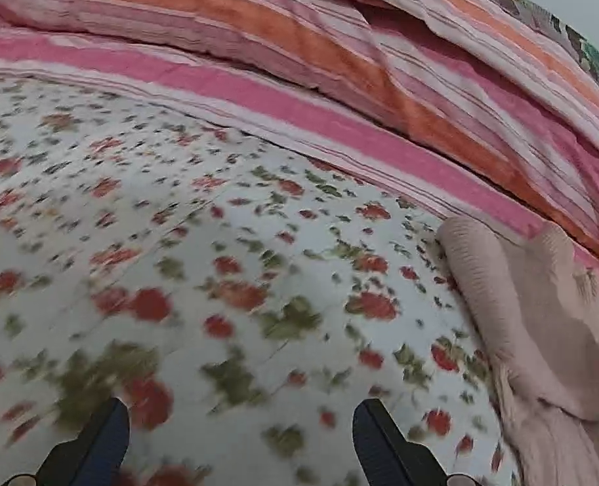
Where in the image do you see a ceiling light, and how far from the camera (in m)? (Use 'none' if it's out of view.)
none
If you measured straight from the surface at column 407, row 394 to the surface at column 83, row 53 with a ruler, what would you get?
Estimated: 0.408 m.
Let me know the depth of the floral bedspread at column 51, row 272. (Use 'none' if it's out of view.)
The floral bedspread at column 51, row 272 sits about 0.140 m away.
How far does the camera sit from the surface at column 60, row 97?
Roughly 0.270 m from the viewpoint.
